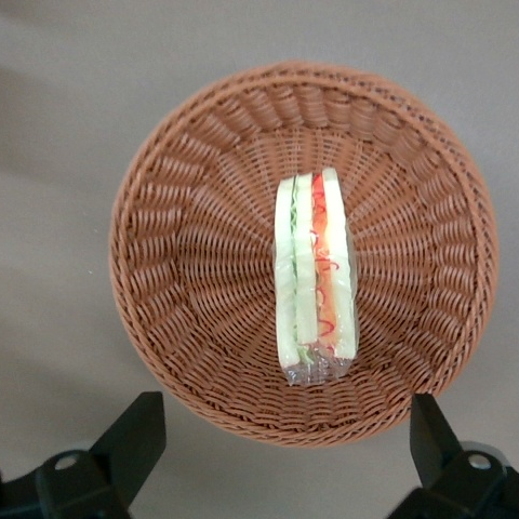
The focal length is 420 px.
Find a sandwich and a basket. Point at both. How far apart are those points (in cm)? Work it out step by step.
Sandwich: at (317, 276), depth ≈ 26.8 cm
Basket: at (180, 325), depth ≈ 35.8 cm
Gap in the image plane ≈ 12.7 cm
Depth gap = 35.8 - 26.8 = 9.0 cm
Distance = sqrt(gap in the image plane^2 + depth gap^2) = sqrt(12.7^2 + 9.0^2) = 15.6 cm
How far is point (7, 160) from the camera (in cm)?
36.0
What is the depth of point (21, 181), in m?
0.363
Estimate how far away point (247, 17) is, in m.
0.336
